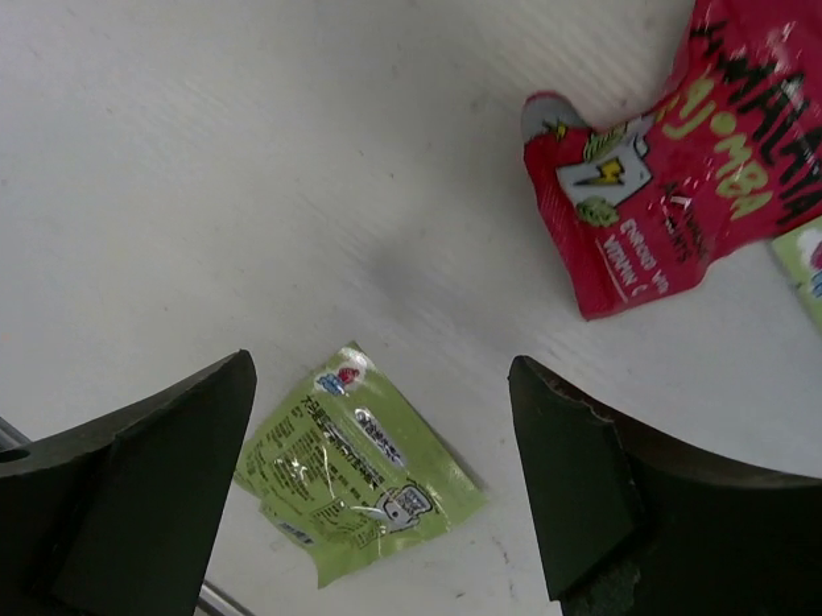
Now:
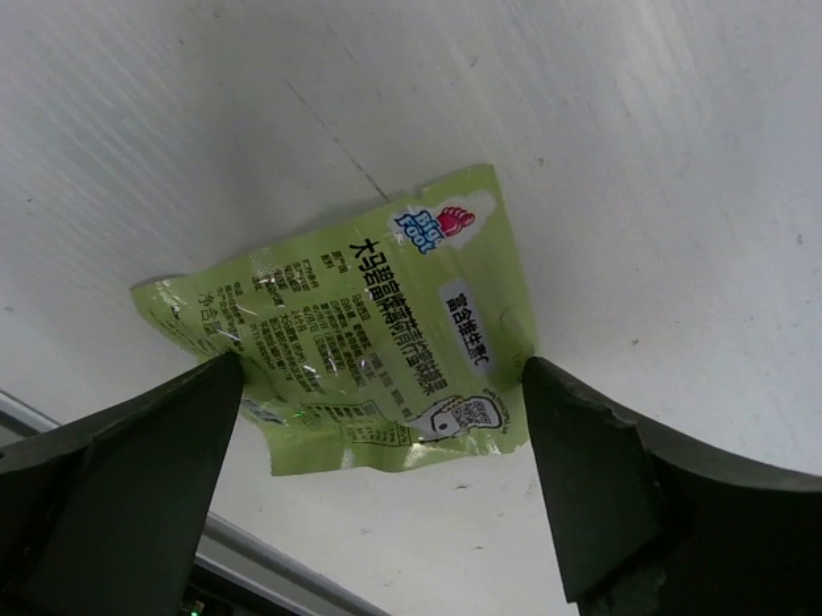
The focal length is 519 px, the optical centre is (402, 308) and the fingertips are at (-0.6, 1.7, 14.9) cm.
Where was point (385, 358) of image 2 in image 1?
[337, 465]
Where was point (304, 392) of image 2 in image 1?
[304, 501]
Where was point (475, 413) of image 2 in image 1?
[413, 500]
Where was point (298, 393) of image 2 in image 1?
[302, 503]
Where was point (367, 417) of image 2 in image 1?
[347, 516]
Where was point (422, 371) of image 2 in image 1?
[364, 471]
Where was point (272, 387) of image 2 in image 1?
[289, 504]
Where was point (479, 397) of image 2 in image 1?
[408, 486]
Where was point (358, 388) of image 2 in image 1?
[329, 490]
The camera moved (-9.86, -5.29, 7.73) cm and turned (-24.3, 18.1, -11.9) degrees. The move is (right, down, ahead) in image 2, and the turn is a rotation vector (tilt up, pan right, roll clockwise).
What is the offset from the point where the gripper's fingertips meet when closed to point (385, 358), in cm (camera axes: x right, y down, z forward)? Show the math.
Same point in image 1: (337, 465)
Lens distortion: small
Without the rotation = (337, 465) rotated by (24.3, -18.1, 11.9) degrees = (151, 208)
Shift in x = 151 - 385 = -234 px
Pixels from centre = 151 - 402 = -251 px
Depth = (focal length * move right - pixels from centre * move ahead) / shift = (519 * (-9.86) - (-251) * 7.73) / (-234) = (-5117.34 - (-1940.23)) / (-234) = -3177.11 / (-234) = 13.6 cm
Right of the camera = (x - centre x) * depth / focal length = (385 - 402) * 13.6 / 519 = -0.4 cm
Down from the camera = (y - centre y) * depth / focal length = (358 - 308) * 13.6 / 519 = 1.3 cm
Offset = (right, down, depth) - fingertips = (-0.4, 1.3, 13.6) - (-0.6, 1.7, 14.9) = (0.2, -0.4, -1.3) cm
Between the fingers? maybe
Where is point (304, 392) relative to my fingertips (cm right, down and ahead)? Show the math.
Same point in image 1: (304, 501)
Lens distortion: small
Without the rotation = (304, 501) rotated by (24.3, -18.1, 11.9) degrees = (109, 238)
Shift in x = 109 - 304 = -195 px
Pixels from centre = 109 - 402 = -293 px
Depth = (focal length * move right - pixels from centre * move ahead) / shift = (519 * (-9.86) - (-293) * 7.73) / (-195) = (-5117.34 - (-2264.89)) / (-195) = -2852.45 / (-195) = 14.6 cm
Right of the camera = (x - centre x) * depth / focal length = (304 - 402) * 14.6 / 519 = -2.8 cm
Down from the camera = (y - centre y) * depth / focal length = (392 - 308) * 14.6 / 519 = 2.4 cm
Offset = (right, down, depth) - fingertips = (-2.8, 2.4, 14.6) - (-0.6, 1.7, 14.9) = (-2.2, 0.7, -0.3) cm
Between the fingers? maybe
